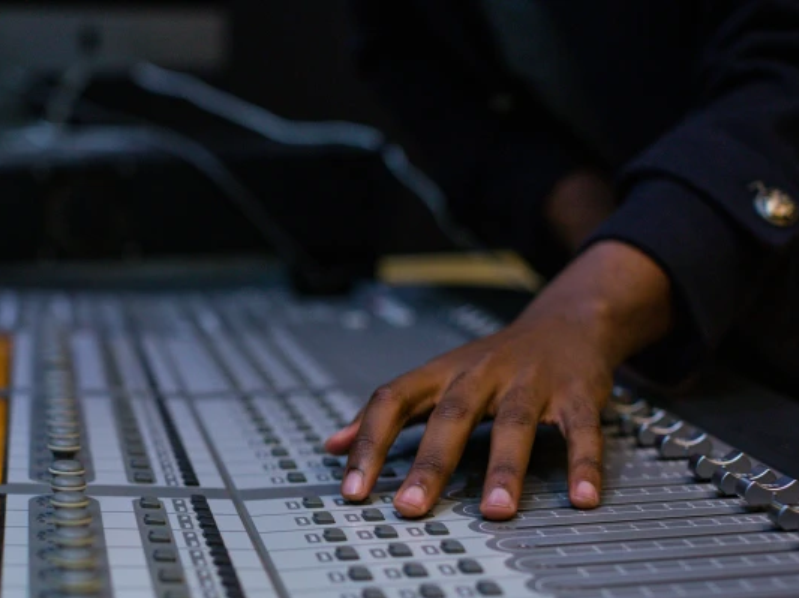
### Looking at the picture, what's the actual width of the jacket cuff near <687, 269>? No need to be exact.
Around 5 inches.

